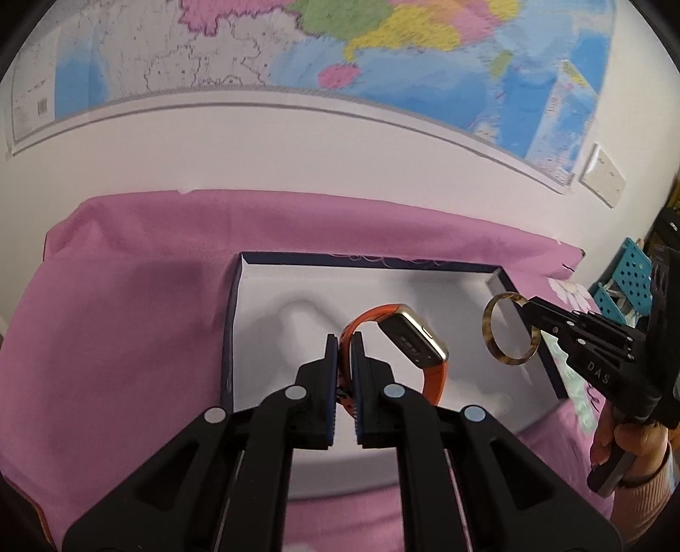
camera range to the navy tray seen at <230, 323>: 6.7 inches
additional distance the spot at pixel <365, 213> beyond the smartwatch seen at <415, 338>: 6.3 inches
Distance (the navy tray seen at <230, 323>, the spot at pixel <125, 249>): 7.5 inches
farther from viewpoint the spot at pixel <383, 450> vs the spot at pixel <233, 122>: the spot at pixel <233, 122>
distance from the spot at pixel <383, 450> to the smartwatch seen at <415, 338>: 3.6 inches
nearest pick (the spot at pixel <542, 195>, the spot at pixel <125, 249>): the spot at pixel <125, 249>
